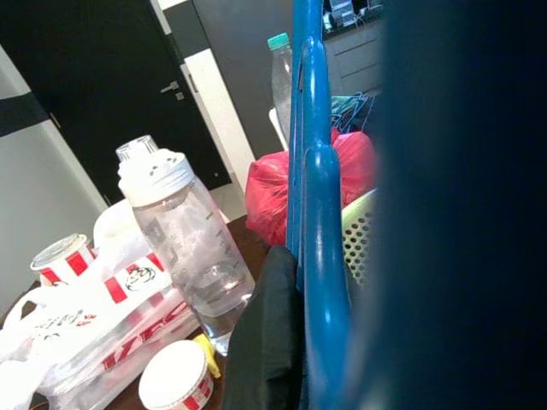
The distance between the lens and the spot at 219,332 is 357 millimetres.
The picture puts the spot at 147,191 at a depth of 286 millimetres.
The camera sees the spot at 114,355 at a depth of 370 millimetres.
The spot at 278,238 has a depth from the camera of 443 millimetres.
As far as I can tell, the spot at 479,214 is 57 millimetres from the camera.
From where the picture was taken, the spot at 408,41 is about 52 millimetres away.
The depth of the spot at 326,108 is 93 millimetres.
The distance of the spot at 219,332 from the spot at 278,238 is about 138 millimetres.
